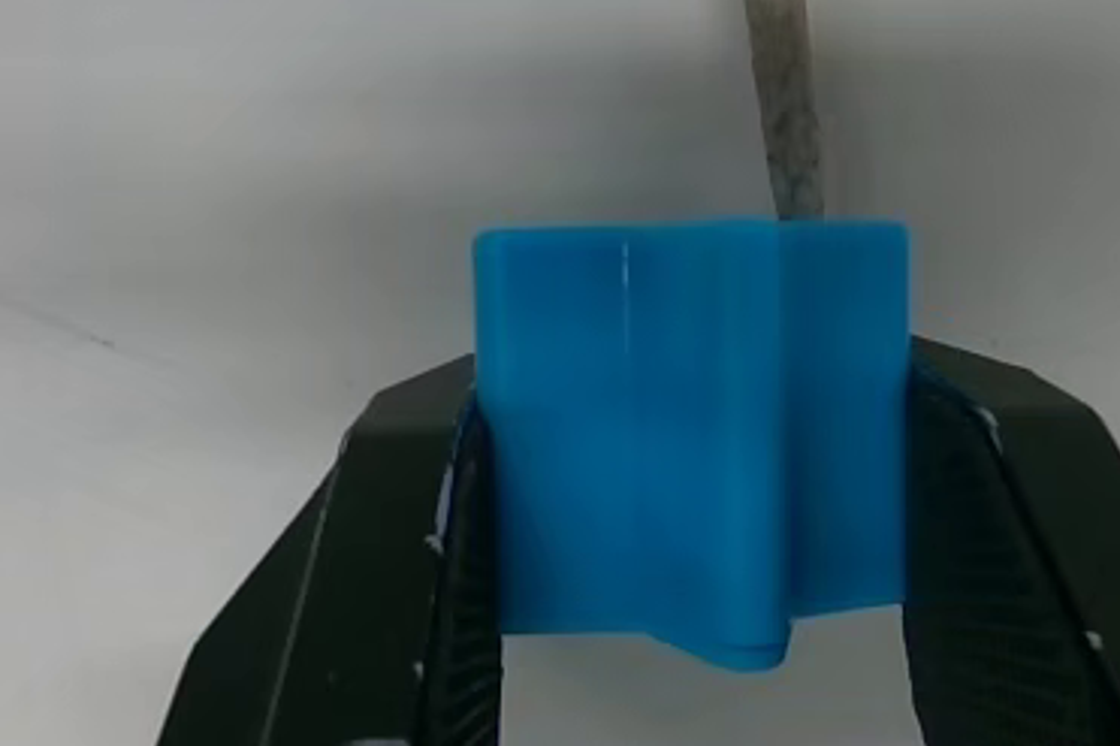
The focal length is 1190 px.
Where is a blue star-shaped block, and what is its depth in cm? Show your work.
Position in the image: (692, 457)
Edge pixels: (692, 221), (692, 653)
Size in the image = 653 - 221 = 432 px
True size ≈ 2.8 cm
Distance = focal length × true size / size in the image = 1190 × 2.8 / 432 = 7.7 cm
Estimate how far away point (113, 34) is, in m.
0.103
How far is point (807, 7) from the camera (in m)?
0.104
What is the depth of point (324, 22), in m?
0.104
